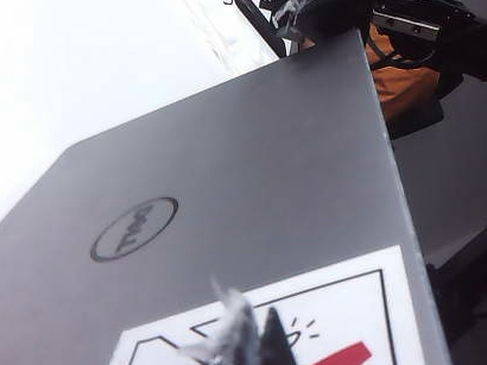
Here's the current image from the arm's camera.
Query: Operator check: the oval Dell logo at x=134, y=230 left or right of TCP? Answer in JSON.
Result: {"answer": "left"}
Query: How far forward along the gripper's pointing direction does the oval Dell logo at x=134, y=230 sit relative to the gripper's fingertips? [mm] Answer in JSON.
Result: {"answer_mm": 112}
